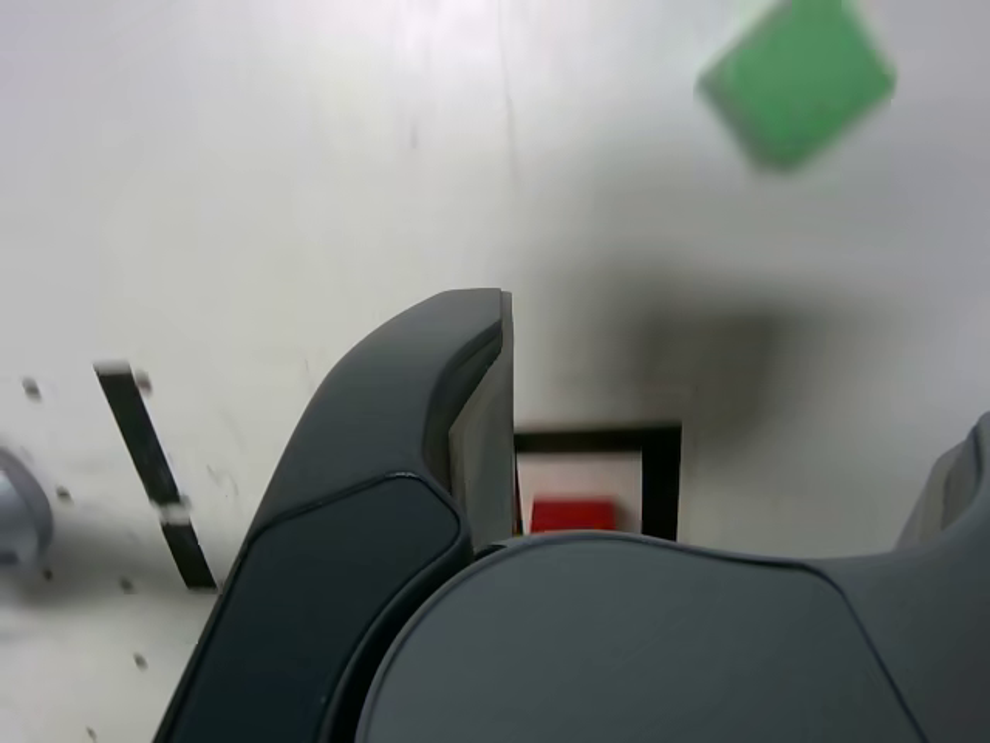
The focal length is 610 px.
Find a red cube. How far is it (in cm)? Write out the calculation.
Location: (573, 513)
Endpoints: (530, 515), (617, 513)
Size in the image = √((617 - 530)² + (515 - 513)²) = 87 px
Actual size ≈ 4.2 cm
Depth = focal length × actual size / size in the image = 610 × 4.2 / 87 = 29.4 cm
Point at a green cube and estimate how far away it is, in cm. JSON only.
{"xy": [795, 78], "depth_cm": 19.9}
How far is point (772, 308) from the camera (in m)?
0.253
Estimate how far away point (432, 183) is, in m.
0.247
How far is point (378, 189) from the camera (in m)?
0.251
